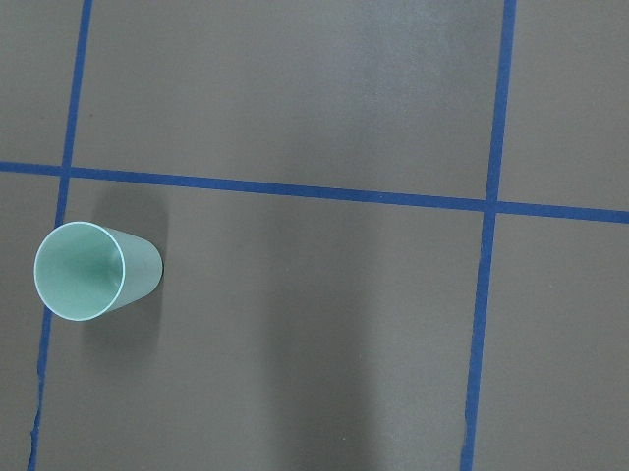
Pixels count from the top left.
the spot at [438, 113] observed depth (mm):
396
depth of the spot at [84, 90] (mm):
448
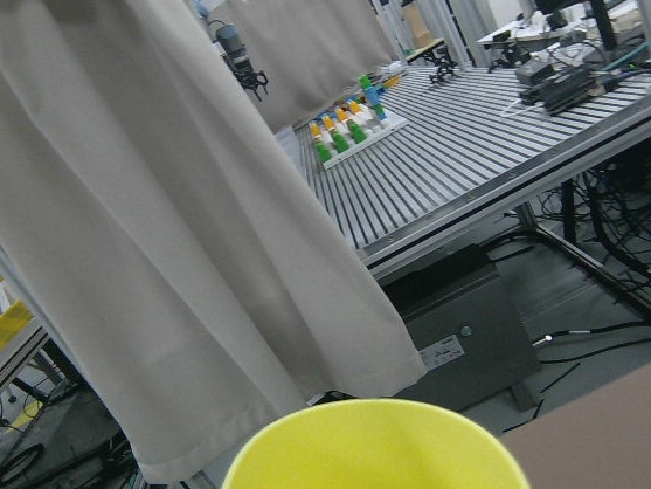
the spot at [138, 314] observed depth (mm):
1019
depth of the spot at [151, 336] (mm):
1029
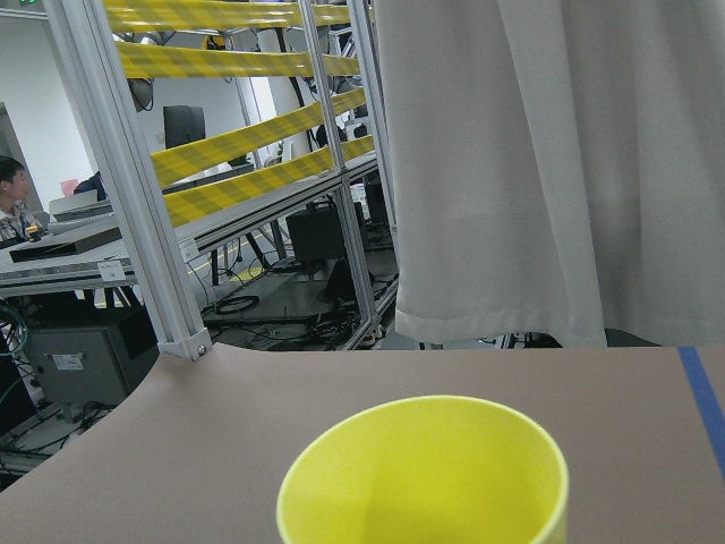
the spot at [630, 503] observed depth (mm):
232
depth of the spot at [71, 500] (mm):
323
